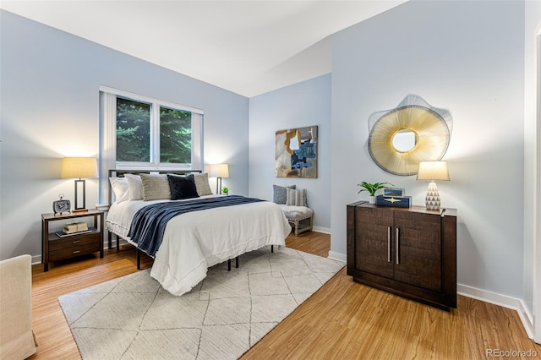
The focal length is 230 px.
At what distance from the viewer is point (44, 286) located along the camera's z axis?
239 centimetres

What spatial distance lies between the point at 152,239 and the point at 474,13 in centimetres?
384

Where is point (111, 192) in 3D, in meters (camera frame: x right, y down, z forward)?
(-2.47, 0.19, 3.61)

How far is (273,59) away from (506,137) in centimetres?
322

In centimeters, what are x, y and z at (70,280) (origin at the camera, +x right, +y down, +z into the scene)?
(-218, 109, 254)

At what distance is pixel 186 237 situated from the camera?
220cm

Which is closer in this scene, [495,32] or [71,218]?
[495,32]

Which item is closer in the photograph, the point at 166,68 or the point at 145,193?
the point at 145,193

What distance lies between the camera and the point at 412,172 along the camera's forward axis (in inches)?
101

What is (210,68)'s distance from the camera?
14.0ft

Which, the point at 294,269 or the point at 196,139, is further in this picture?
the point at 196,139

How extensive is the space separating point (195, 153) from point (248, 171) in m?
1.50

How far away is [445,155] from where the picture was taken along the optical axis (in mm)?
2379

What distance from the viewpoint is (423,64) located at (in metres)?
2.51

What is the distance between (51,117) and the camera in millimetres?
3088

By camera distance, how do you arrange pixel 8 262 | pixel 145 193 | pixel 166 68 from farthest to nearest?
pixel 166 68
pixel 145 193
pixel 8 262

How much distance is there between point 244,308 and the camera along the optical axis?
204cm

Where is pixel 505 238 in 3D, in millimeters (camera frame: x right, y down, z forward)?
(2116, 530, 2104)

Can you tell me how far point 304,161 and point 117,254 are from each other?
3546 mm

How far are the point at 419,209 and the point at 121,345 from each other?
8.92 feet

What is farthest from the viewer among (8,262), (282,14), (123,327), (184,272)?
(282,14)

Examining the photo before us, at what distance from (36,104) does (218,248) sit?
3.00m

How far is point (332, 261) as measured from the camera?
3.08 meters
